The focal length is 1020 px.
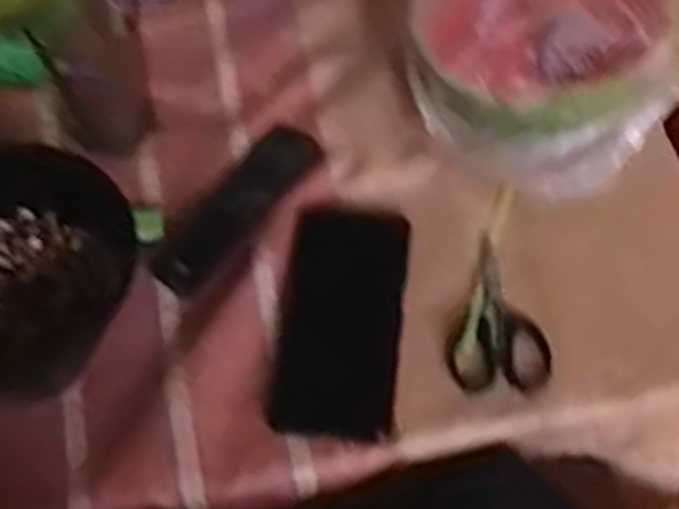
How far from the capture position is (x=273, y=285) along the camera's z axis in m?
0.676

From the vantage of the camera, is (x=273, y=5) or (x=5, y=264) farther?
(x=273, y=5)

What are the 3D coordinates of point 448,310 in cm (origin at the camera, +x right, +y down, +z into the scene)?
(7.1, 3.7, 66.4)

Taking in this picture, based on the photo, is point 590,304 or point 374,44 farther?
point 374,44

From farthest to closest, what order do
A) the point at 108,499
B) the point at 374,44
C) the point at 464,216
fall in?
1. the point at 374,44
2. the point at 464,216
3. the point at 108,499

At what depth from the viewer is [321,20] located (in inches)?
31.19

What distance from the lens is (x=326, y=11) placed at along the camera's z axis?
797 millimetres

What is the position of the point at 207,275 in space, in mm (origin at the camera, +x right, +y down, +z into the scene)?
(-88, 14, 687)

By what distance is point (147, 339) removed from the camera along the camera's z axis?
645mm

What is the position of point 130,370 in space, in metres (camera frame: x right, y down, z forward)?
(-0.130, 0.072, 0.640)

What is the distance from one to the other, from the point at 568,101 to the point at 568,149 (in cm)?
4.1

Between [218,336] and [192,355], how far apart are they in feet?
0.067

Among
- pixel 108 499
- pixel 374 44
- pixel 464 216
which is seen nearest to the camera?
pixel 108 499

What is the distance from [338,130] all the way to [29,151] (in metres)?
0.214

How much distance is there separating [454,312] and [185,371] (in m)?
0.177

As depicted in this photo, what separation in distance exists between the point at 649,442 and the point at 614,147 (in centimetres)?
20.3

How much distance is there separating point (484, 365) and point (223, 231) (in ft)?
0.657

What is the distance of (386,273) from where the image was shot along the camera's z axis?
68.5cm

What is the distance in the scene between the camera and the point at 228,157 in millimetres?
734

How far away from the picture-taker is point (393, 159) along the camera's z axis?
2.372ft

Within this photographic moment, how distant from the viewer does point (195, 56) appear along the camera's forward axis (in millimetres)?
778

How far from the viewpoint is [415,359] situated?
0.645 metres
